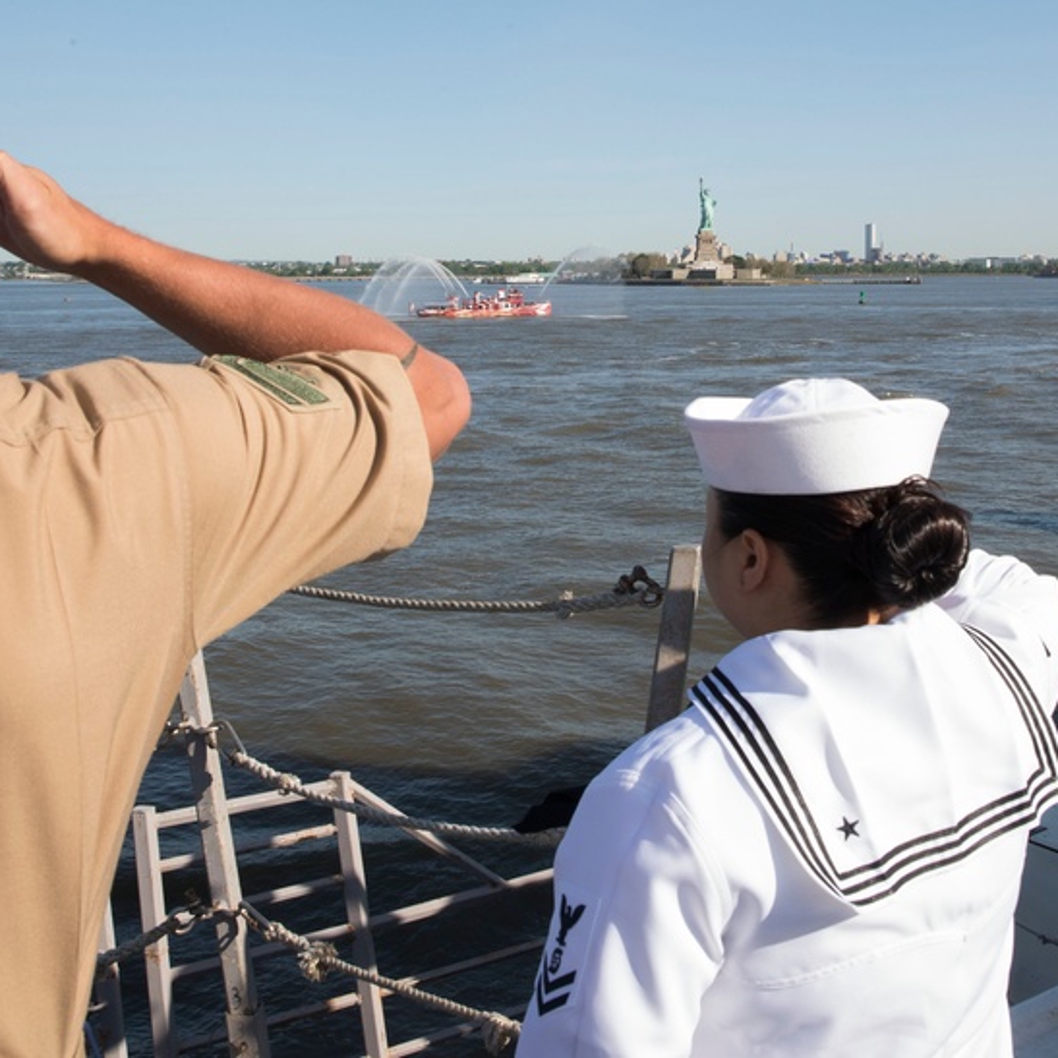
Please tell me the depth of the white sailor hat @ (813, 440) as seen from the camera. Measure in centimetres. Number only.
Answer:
164.2
